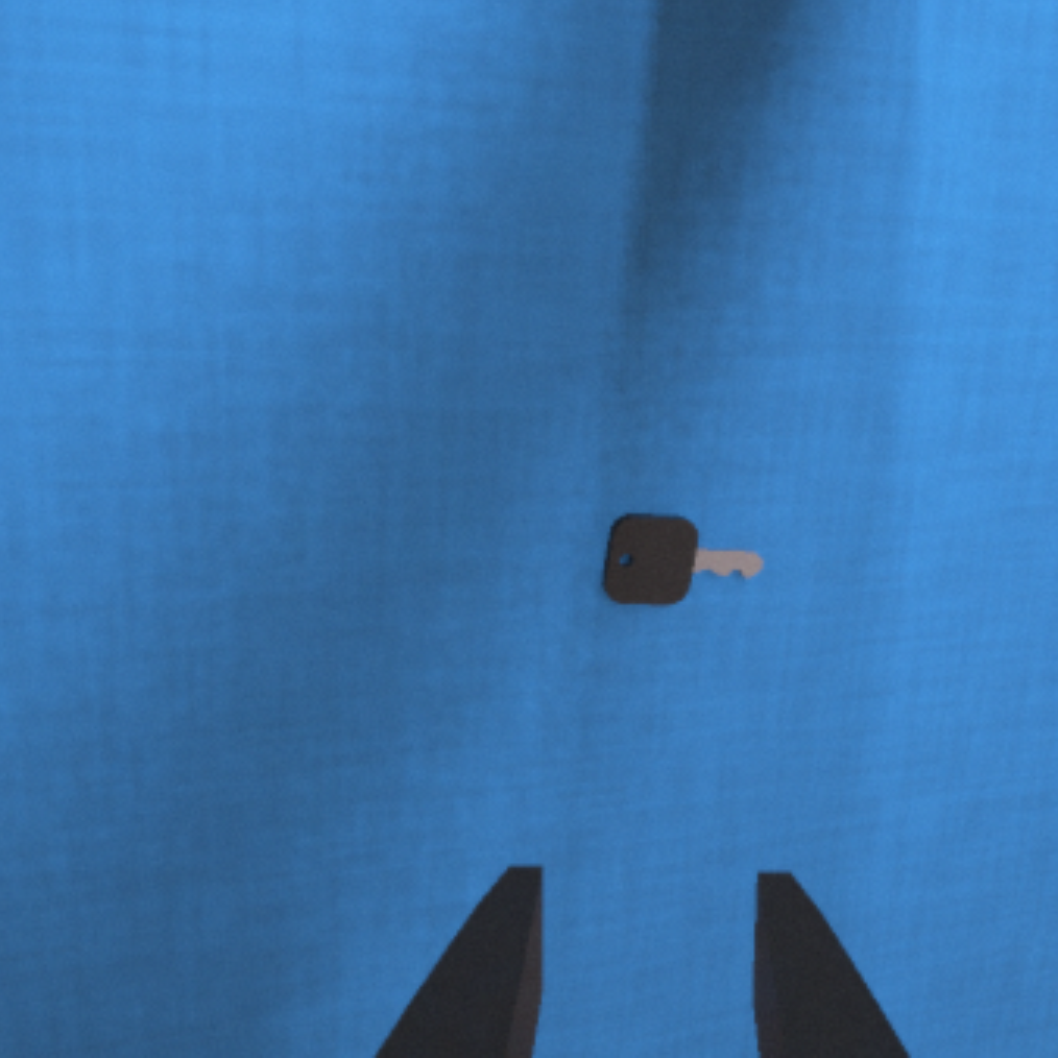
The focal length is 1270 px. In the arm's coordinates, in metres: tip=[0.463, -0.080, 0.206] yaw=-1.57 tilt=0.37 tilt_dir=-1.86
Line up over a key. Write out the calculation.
Key: pixel (665, 558)
Going straight down, the gripper lands at: (402, 486)
Gap right in the picture: about 0.073 m
Gap up in the picture: about -0.026 m
Picture right, in the arm's axes = (cos(yaw), sin(yaw)) = (cos(-1.57), sin(-1.57)) = (0.001, -1.000)
Picture up, in the arm's axes = (-sin(yaw), cos(yaw)) = (1.000, 0.001)
Move = gap right * picture right + gap up * picture up = 0.073 * (0.001, -1.000) + (-0.026) * (1.000, 0.001) = (-0.026, -0.073) m
Target = tip + move = (0.463, -0.080) + (-0.026, -0.073) = (0.437, -0.153) m
Distance to move = sqrt((-0.026)^2 + (-0.073)^2) = 0.077 m
Lined up before the move (within 0.02 m)? 0.077 >= 0.02, so no
